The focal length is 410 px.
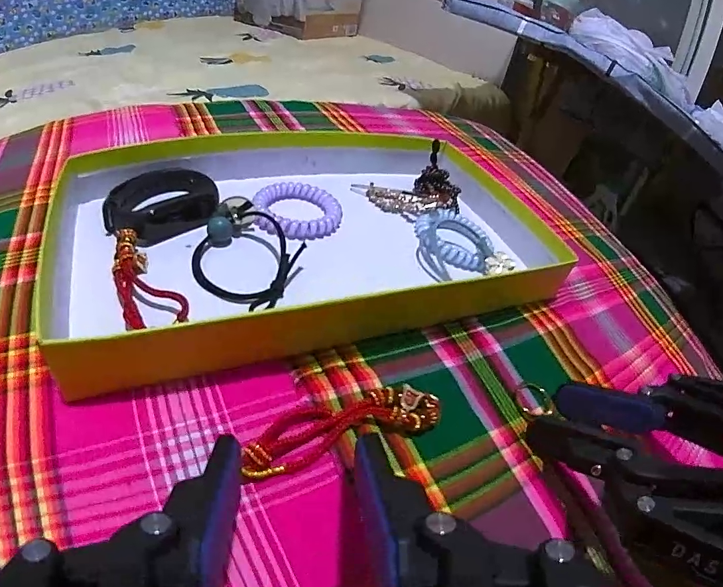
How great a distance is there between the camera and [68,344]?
10.1 centimetres

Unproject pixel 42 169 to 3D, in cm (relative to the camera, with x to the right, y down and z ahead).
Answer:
(-22.5, -10.0, 22.0)

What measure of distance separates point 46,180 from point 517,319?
1.049 ft

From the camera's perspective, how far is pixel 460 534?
0.072 metres

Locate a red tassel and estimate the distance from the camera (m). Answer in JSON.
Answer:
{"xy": [335, 429], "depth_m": 0.141}

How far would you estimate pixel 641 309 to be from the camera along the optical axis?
11.62 inches

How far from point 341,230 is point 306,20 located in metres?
1.301

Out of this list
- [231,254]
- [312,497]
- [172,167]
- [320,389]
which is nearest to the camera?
[312,497]

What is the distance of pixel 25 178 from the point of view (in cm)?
20.9

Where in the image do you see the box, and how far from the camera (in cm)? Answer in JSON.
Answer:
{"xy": [235, 343], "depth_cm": 13.8}

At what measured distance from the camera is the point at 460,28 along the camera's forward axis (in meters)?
1.165

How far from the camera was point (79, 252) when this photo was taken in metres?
0.172

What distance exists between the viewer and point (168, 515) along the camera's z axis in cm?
7.2

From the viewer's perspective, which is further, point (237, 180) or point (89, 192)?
point (237, 180)

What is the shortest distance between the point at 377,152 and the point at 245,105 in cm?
15.9

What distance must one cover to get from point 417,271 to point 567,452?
123mm

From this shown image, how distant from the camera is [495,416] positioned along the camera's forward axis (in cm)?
17.1

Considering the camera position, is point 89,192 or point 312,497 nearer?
point 312,497

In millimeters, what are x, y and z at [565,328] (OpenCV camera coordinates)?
(129, 18, 233)
